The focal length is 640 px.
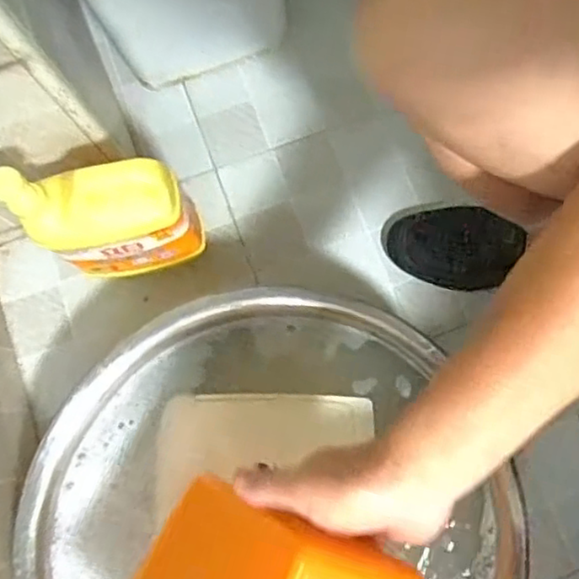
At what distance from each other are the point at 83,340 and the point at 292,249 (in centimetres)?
26.8

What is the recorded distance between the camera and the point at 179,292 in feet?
2.60

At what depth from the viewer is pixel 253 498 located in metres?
0.42

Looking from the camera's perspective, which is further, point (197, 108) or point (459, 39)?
point (197, 108)

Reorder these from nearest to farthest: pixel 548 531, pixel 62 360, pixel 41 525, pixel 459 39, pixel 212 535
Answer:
pixel 459 39, pixel 212 535, pixel 41 525, pixel 548 531, pixel 62 360

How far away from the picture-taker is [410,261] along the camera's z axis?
30.25 inches

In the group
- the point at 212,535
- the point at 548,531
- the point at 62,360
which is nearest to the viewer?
the point at 212,535

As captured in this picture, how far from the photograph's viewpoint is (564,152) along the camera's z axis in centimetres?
35.7

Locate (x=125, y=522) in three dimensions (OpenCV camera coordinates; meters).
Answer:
(-0.151, 0.218, 0.622)

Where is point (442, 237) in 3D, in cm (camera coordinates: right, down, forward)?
(18.7, -6.4, 76.4)

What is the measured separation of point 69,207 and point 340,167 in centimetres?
32.6

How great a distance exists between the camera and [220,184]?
31.85 inches

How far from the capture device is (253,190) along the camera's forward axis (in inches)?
31.59

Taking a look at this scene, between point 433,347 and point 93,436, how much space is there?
33.8 centimetres

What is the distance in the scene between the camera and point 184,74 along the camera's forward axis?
82.8cm

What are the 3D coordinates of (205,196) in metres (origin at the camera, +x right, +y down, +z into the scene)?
(-0.102, -0.115, 0.803)

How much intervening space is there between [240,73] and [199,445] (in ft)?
1.56

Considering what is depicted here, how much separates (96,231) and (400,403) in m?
0.34

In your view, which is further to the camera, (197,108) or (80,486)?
(197,108)

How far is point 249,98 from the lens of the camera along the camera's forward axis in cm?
83.1

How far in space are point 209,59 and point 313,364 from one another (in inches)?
16.71

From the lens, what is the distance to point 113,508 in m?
0.63

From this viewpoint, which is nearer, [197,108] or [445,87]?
[445,87]
